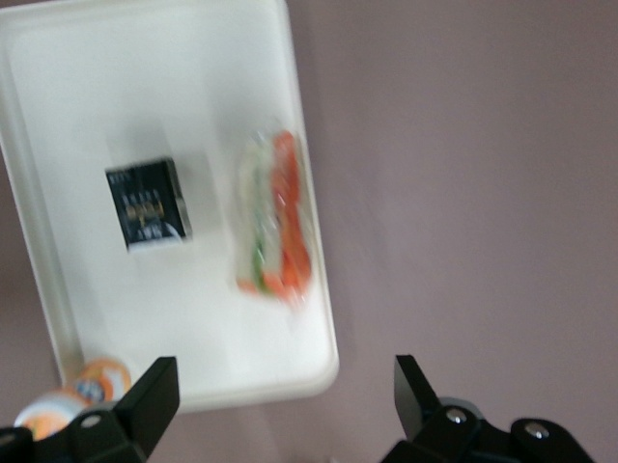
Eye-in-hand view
The Euclidean distance from the small black box at column 149, row 205 to the tray at column 77, row 97 measures 4.8 inches.
A gripper closing on the small black box at column 149, row 205 needs an opening of about 2.1 inches.
The sandwich at column 279, row 217 lies at roughly 12.3 inches from the camera.
Along the camera's viewing axis, the orange-and-white cup at column 81, row 387 is 12.6 inches out.
